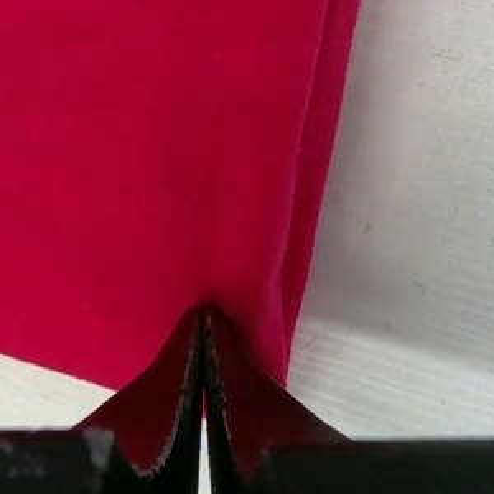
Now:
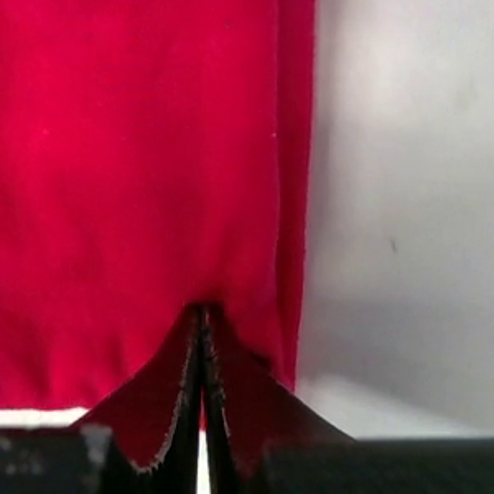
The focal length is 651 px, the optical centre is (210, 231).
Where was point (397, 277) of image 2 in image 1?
hidden
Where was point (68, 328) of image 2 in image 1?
hidden
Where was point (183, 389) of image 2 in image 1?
on the gripper
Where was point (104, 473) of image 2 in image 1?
on the gripper
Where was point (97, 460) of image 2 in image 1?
on the gripper
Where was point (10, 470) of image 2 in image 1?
on the gripper
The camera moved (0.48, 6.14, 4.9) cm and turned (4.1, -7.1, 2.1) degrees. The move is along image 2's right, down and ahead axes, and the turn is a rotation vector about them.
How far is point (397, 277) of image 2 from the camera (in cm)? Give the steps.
Same point in image 1: hidden, so can't triangulate
Depth by eye: about 12.7 cm
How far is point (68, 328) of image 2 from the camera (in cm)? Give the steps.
Same point in image 1: hidden, so can't triangulate
Depth by eye: about 15.6 cm
